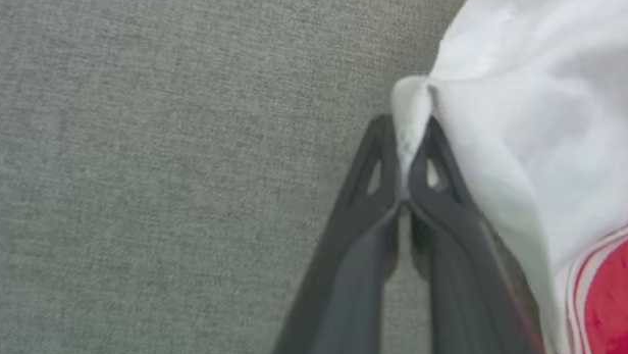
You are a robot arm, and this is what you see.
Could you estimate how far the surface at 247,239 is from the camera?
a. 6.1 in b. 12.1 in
a
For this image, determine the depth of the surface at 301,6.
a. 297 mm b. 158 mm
b
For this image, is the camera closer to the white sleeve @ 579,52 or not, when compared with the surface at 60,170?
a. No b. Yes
b
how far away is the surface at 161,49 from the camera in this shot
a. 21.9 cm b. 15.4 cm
b
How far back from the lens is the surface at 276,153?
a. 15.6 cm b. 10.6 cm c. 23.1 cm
a
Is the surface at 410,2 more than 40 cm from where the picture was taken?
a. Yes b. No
b
